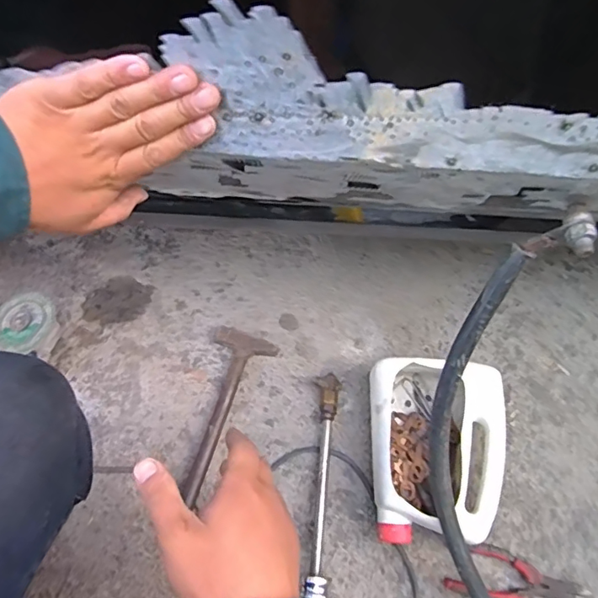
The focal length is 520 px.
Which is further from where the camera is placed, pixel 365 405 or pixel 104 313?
pixel 104 313

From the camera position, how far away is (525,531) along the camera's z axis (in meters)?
0.678

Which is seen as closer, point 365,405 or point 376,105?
point 376,105

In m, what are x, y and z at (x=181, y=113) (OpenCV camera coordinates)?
(-0.080, -0.127, 0.357)

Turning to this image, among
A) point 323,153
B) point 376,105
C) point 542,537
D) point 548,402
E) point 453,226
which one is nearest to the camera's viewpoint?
point 376,105

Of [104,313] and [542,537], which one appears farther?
[104,313]

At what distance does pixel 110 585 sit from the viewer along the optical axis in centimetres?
66.1

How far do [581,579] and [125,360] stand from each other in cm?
69.5

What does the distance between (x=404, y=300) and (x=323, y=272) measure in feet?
0.460

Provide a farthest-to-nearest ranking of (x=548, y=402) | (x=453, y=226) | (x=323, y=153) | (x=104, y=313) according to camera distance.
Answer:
(x=104, y=313), (x=548, y=402), (x=453, y=226), (x=323, y=153)

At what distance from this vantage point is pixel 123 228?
88.2 cm

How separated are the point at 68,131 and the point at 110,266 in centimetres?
53.1

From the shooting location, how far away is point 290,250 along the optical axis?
86.2cm

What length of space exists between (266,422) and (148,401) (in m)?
0.177

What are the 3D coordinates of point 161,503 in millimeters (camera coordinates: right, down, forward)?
(-91, 135, 339)

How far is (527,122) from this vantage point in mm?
360

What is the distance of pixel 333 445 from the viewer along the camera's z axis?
717 millimetres

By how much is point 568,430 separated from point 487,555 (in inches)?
8.56

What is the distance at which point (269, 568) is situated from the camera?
331 mm

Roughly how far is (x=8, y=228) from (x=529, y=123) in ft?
1.205

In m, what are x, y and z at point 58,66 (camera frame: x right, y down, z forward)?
(-0.160, -0.155, 0.352)

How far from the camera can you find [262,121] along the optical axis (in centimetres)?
37.5

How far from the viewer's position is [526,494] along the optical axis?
69.3 centimetres
